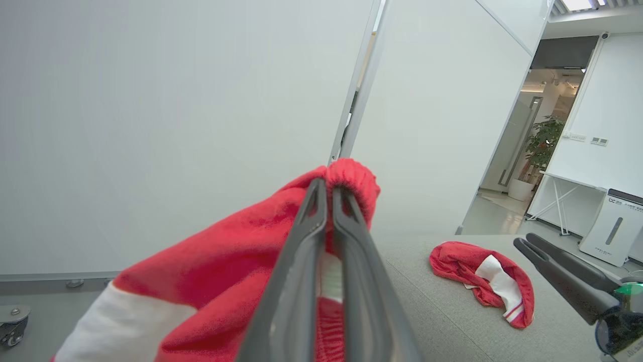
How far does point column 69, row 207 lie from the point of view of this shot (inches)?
About 21.8in from the camera.

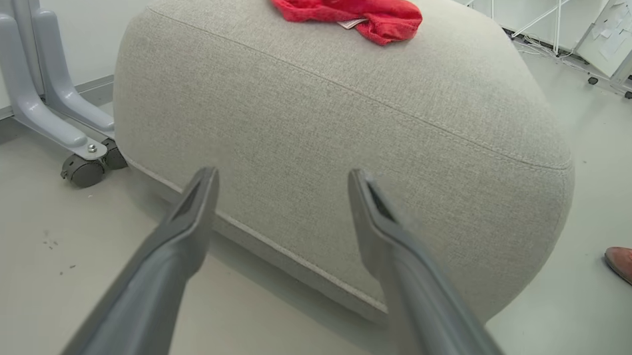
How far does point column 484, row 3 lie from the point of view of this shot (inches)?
About 127.2in from the camera.

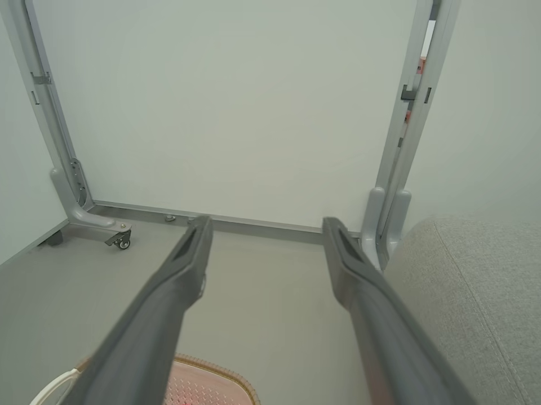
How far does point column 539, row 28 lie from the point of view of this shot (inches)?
About 21.6in from the camera.

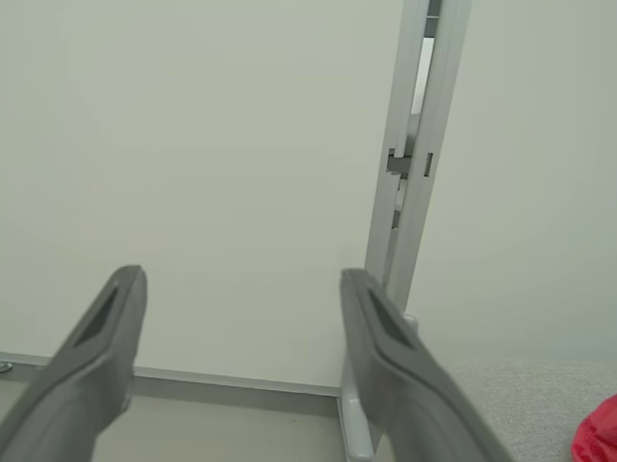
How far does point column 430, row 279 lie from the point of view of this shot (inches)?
About 31.3in from the camera.

